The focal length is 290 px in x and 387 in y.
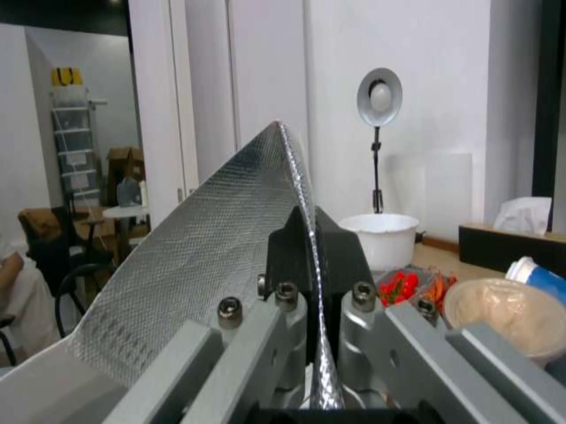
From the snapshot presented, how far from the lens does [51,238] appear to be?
2.15m

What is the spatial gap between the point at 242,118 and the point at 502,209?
929 mm

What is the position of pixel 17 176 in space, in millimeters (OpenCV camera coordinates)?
(-2623, -278, 2780)

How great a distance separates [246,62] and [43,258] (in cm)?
197.4

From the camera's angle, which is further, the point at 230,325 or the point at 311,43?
the point at 311,43

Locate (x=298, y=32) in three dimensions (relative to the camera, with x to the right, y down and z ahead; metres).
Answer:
(0.061, -0.637, 1.328)

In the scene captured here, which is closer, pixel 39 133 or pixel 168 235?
pixel 168 235

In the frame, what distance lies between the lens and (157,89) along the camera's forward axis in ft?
3.37

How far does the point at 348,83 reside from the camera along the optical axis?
1.31 m

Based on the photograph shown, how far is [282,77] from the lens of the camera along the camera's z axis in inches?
51.49

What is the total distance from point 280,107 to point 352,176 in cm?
41.3

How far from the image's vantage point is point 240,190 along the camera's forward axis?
0.547ft

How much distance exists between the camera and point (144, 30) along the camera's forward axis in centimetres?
100.6

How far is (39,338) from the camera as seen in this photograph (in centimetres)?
156.5

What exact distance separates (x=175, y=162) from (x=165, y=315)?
0.98 m

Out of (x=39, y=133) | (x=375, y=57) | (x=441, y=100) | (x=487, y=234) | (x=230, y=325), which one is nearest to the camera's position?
(x=230, y=325)

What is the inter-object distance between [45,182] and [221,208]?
12.035 ft

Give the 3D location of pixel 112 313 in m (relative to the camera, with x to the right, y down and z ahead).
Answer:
(-0.102, 0.044, 0.169)

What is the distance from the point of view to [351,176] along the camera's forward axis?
1351 mm

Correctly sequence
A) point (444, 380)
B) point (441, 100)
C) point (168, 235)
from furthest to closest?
point (441, 100) → point (168, 235) → point (444, 380)

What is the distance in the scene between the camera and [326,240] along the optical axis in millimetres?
119

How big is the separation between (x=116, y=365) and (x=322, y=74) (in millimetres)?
1429

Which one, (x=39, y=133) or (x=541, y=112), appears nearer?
(x=541, y=112)
